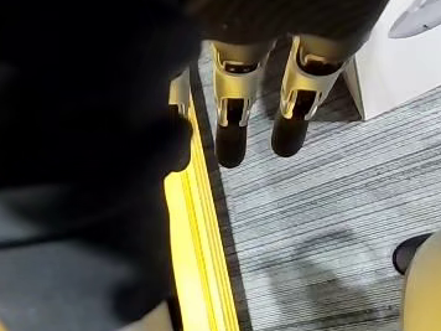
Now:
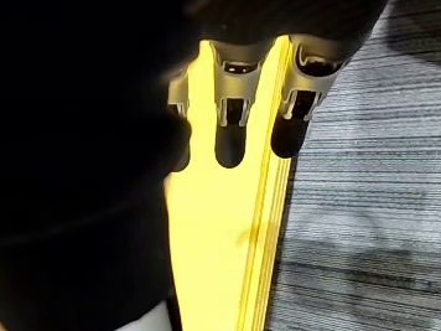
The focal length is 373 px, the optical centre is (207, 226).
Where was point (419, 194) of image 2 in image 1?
[346, 231]
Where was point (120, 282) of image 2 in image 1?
on the gripper
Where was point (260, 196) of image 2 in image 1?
[206, 289]
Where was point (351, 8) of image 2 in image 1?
on the gripper
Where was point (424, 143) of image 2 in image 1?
[331, 187]
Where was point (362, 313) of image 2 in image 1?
out of view
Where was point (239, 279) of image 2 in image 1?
out of view
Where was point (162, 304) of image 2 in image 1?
on the gripper
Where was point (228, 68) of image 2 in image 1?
on the gripper
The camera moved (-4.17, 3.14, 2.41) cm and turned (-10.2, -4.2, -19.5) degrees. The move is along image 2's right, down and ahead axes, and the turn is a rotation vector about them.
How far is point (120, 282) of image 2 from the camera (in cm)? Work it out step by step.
In image 1: it moves with the camera, so can't triangulate
Depth: about 6.7 cm
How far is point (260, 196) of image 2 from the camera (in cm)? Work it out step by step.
In image 1: (206, 289)
Lens distortion: small
Without the rotation = (206, 289) rotated by (10.2, 4.2, 19.5) degrees = (223, 224)
Parallax in x = 223 - 260 = -37 px
Pixels from centre = 223 - 207 = 16 px
Depth = (focal length * move right - pixels from centre * move ahead) / parallax = (373 * (-4.17) - 16 * 2.41) / (-37) = (-1555.41 - 38.56) / (-37) = -1593.97 / (-37) = 43.1 cm
